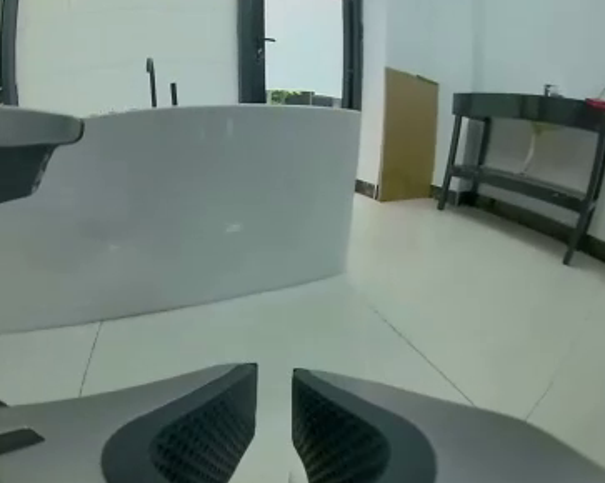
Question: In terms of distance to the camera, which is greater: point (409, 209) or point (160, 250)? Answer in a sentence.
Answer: Between point (160, 250) and point (409, 209), the one that lies farther from the camera is point (409, 209).

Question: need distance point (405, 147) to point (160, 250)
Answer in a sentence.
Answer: The distance separating point (405, 147) and point (160, 250) is roughly 187.4 cm.

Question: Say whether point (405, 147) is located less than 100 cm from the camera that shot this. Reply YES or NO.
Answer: NO.

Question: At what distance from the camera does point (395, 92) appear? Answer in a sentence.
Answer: Seen from the camera, point (395, 92) lies at a depth of 164.8 cm.

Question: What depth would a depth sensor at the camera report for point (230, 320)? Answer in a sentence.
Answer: The range from the camera to point (230, 320) is 65.7 cm.

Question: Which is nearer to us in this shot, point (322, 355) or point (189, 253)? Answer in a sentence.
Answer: In the depth comparison of point (322, 355) and point (189, 253), the closer one is point (322, 355).

